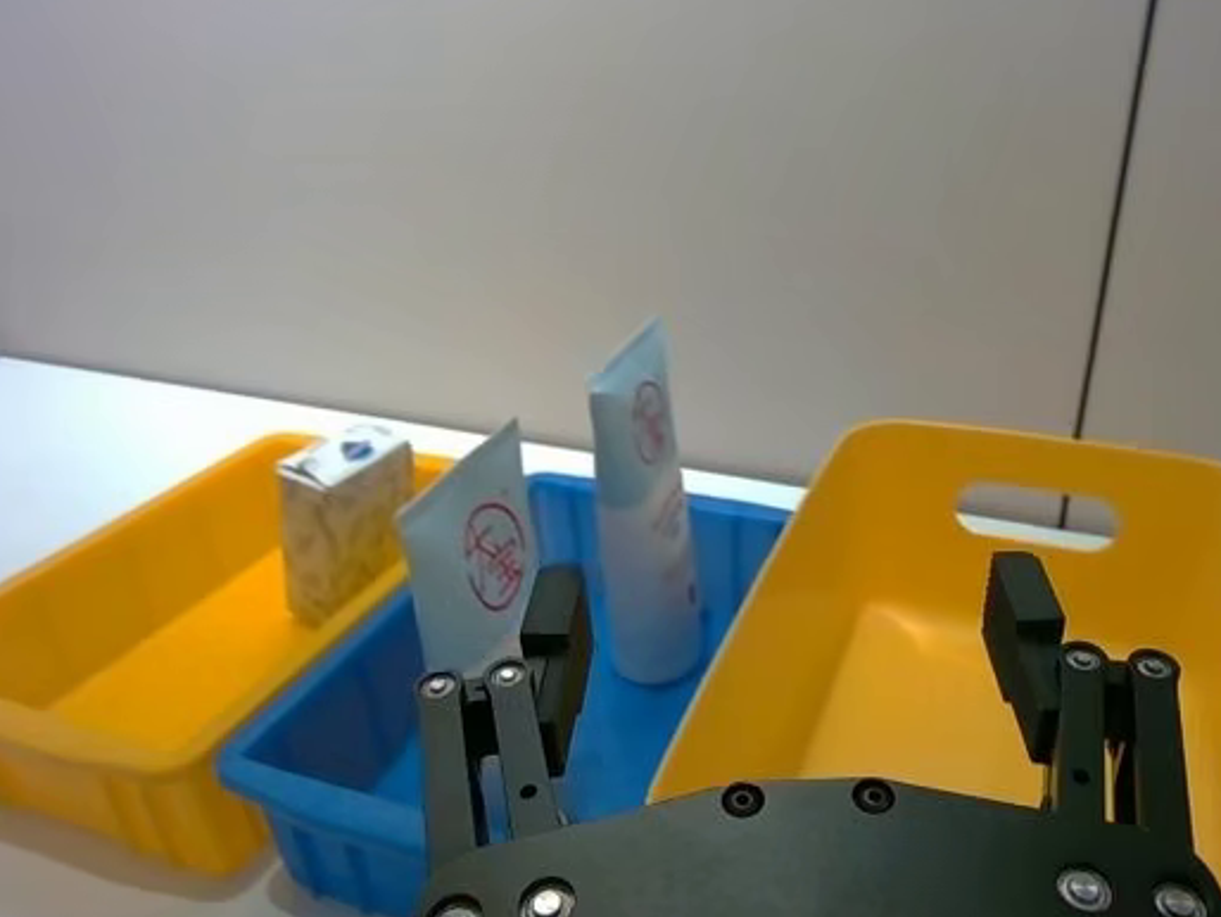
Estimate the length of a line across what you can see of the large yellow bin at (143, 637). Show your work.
True size ≈ 22.4 cm
Edge pixels: (72, 823), (272, 437)
Size in the image = √((272 - 72)² + (823 - 437)²) = 435 px
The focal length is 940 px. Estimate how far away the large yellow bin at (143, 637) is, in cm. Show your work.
Distance from the camera = focal length × true size / size in the image = 940 × 22.4 / 435 = 48.4 cm
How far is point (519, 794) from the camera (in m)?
0.137
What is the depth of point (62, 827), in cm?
39.1
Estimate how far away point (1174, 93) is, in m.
0.494
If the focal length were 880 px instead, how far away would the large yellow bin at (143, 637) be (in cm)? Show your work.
Distance from the camera = focal length × true size / size in the image = 880 × 22.4 / 435 = 45.3 cm
